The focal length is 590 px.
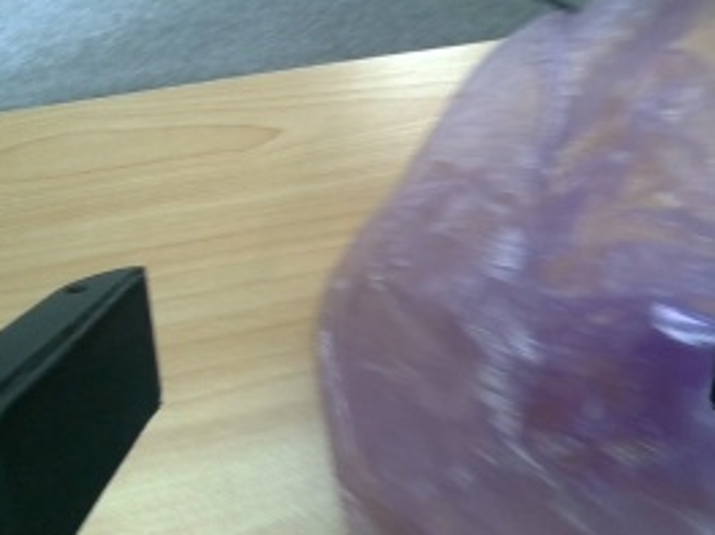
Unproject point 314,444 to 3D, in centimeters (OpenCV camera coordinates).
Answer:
(-1.4, 5.8, 19.6)

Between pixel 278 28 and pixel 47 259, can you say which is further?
pixel 278 28

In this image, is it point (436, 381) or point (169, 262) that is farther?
point (169, 262)

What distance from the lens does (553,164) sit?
0.24 metres

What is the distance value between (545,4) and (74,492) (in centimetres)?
144.5

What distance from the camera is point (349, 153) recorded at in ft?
0.85

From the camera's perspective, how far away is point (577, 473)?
0.574 feet

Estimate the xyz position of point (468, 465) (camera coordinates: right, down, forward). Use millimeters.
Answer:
(34, 61, 179)

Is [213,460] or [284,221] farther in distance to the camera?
[284,221]

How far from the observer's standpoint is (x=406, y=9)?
1.29m

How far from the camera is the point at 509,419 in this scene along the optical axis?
183 mm

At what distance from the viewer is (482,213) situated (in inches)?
8.92

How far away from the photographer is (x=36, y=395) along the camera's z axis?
63 mm

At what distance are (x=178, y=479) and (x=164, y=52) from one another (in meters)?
1.21

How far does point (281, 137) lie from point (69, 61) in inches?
46.04

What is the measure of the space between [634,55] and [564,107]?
53 millimetres

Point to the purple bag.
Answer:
[653, 310]

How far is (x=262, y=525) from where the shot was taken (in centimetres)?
18.3
